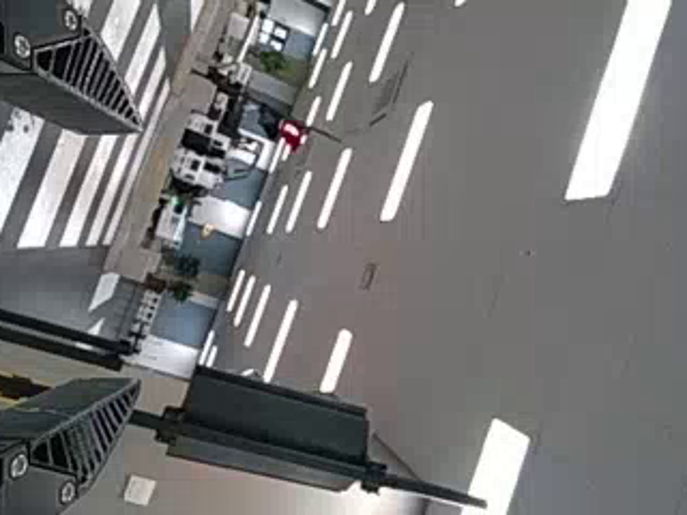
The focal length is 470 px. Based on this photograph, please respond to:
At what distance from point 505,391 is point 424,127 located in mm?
2853

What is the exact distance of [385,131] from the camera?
5.524m

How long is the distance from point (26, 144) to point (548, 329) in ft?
9.434

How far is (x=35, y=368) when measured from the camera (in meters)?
2.180

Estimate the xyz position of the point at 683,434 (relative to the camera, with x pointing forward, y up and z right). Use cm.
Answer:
(161.8, -58.5, 111.7)

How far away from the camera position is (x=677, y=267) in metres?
1.840

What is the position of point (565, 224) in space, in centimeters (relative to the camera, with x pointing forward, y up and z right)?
(243.6, 16.9, 111.7)

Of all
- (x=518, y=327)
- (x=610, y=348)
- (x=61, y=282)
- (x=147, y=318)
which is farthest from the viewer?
(x=147, y=318)

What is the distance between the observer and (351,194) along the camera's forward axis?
593.4 cm

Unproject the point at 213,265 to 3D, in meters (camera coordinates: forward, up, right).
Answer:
(12.039, -0.200, -3.435)

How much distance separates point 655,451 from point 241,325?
345.28 inches

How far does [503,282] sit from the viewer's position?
107.26 inches

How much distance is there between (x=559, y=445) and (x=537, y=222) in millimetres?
1169

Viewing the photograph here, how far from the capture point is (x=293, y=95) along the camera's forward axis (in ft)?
37.025

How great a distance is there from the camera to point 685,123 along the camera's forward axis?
6.653 feet

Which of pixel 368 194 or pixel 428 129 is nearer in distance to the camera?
pixel 428 129

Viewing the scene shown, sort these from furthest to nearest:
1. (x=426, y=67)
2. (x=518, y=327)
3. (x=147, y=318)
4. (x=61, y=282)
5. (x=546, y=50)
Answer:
(x=147, y=318) → (x=426, y=67) → (x=61, y=282) → (x=546, y=50) → (x=518, y=327)

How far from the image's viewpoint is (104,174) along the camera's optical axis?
4310mm

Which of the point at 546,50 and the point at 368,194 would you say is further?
the point at 368,194

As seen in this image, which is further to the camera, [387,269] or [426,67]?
[426,67]

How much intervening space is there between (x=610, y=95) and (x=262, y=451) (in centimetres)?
238.8

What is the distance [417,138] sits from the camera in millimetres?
4544

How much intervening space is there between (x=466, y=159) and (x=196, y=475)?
278.9 centimetres
